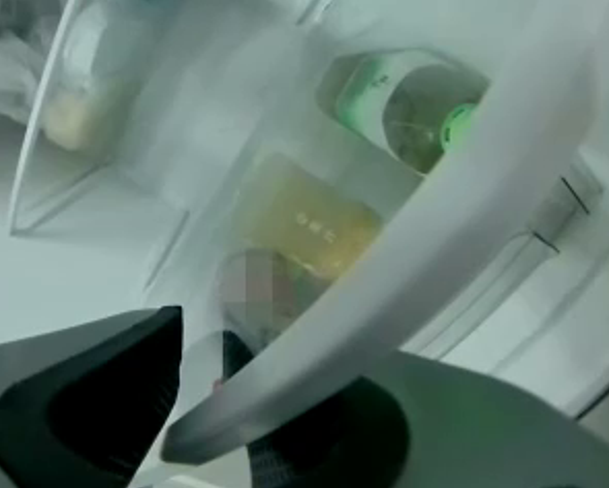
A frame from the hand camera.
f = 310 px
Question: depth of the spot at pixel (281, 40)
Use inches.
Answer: 17.0 inches

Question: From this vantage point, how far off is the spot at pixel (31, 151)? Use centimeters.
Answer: 23.3 centimeters

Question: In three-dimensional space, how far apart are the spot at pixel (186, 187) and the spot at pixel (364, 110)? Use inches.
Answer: 15.9 inches

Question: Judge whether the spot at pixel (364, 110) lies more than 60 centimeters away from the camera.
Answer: no

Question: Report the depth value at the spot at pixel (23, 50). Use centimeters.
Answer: 23.5 centimeters

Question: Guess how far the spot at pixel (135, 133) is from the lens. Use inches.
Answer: 19.1 inches

